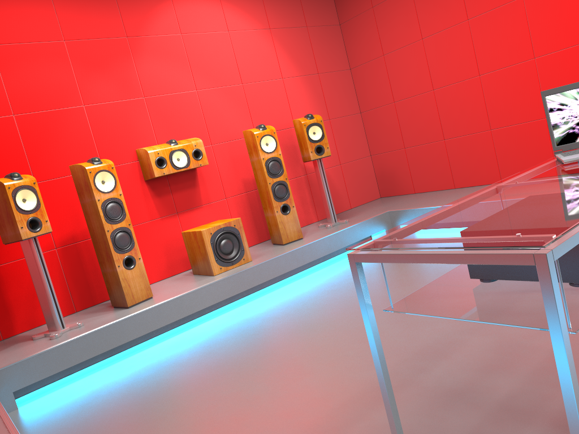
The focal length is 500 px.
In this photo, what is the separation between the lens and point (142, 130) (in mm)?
4143

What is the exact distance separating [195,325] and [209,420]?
1459 mm

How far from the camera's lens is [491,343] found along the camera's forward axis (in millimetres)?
2127

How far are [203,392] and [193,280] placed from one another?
60.3 inches

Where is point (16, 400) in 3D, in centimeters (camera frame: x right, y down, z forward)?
(-160, 108, 294)

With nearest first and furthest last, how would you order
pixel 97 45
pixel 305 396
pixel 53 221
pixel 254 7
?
pixel 305 396
pixel 53 221
pixel 97 45
pixel 254 7

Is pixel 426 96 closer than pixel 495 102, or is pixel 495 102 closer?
pixel 495 102

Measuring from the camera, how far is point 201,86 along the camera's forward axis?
450cm

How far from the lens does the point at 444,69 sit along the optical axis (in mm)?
4767

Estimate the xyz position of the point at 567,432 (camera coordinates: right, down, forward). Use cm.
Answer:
(81, 63, 146)

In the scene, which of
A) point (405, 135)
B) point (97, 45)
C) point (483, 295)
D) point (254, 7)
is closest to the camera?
point (483, 295)

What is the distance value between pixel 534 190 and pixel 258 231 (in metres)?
3.42

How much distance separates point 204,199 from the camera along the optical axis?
445 cm

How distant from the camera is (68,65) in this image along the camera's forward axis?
3.82 meters

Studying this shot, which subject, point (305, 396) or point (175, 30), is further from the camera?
point (175, 30)

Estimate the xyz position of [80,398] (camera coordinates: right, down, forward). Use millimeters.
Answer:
(-1134, 981, 2715)

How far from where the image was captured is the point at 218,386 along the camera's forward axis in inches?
94.7

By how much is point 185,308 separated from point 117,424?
119cm

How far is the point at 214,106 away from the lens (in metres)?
4.56

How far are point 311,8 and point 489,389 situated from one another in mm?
4588

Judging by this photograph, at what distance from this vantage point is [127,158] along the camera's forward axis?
405cm

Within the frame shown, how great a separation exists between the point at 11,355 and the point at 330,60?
4.13 m

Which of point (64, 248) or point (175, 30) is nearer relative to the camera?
point (64, 248)
